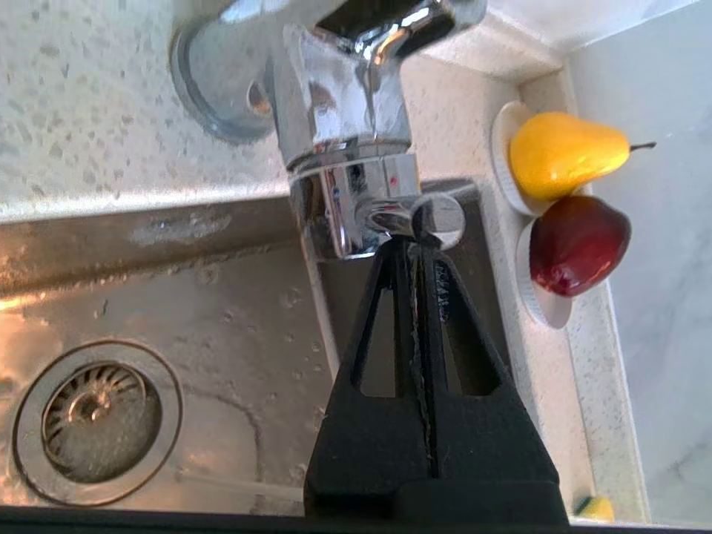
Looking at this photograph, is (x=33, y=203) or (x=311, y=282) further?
(x=311, y=282)

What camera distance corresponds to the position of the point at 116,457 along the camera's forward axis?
34.3 cm

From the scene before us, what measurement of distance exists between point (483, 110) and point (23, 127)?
348 mm

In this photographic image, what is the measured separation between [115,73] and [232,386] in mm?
303

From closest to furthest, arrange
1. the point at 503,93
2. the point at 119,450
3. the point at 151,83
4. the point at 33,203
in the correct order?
the point at 33,203 < the point at 151,83 < the point at 119,450 < the point at 503,93

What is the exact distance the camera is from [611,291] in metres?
0.468

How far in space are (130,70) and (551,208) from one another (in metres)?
0.349

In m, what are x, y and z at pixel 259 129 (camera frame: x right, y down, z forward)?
(-0.042, -0.060, 0.211)

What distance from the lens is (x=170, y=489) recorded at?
0.366 meters

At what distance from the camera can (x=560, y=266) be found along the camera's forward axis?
397mm

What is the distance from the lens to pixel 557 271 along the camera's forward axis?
1.308ft

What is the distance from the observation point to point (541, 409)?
400 mm

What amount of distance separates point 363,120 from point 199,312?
29.6cm

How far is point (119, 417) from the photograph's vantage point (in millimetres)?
350

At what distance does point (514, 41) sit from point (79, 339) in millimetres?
387

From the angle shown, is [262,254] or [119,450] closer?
[119,450]

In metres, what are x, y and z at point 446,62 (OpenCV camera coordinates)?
(0.069, -0.156, 0.368)

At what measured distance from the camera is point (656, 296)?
0.445 m

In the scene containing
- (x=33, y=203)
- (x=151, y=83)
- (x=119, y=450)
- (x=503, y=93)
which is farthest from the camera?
(x=503, y=93)

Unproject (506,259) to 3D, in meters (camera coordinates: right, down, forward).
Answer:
(0.128, -0.006, 0.410)

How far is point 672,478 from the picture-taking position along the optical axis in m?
0.461

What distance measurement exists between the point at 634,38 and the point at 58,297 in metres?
0.513
